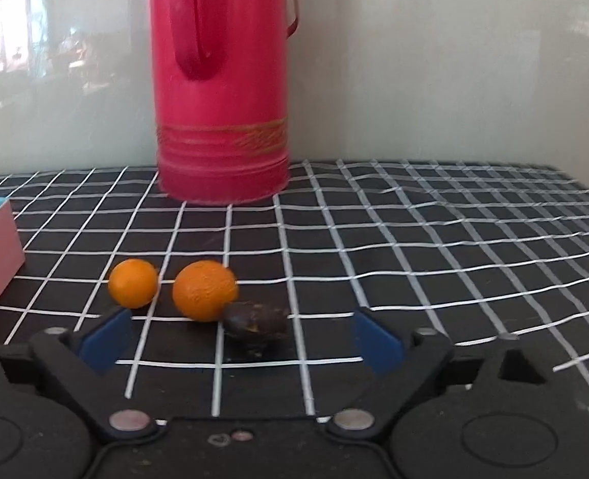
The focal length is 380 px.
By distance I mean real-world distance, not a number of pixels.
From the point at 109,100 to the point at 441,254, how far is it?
430 millimetres

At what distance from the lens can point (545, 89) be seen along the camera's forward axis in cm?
50.2

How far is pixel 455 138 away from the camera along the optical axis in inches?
20.59

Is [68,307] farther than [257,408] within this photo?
Yes

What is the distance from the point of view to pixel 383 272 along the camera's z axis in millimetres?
276

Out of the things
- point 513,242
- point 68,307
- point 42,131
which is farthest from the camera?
point 42,131

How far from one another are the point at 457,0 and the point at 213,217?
45.2 cm

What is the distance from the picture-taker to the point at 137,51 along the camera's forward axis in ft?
1.338

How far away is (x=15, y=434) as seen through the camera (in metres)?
0.042

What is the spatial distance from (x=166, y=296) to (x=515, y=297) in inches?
9.97

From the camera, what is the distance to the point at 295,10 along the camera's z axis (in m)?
0.381

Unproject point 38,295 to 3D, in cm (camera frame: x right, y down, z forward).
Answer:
(-18.0, 4.3, 22.4)

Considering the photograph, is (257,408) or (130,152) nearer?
(257,408)

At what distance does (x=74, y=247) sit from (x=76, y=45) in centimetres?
29.7

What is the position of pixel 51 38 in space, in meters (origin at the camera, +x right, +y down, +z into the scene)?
(-0.314, -0.267, 0.374)

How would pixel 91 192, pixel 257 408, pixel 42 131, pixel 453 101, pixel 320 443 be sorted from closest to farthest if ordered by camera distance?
pixel 320 443 → pixel 257 408 → pixel 91 192 → pixel 42 131 → pixel 453 101

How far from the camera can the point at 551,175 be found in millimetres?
509

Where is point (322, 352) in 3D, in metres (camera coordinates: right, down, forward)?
(0.017, 0.063, 0.207)

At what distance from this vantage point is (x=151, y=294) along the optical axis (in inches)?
8.79

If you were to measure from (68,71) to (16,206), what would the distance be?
0.199m

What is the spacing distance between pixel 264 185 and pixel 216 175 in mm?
50

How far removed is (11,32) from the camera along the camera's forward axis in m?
0.354

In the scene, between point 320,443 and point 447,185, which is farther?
point 447,185
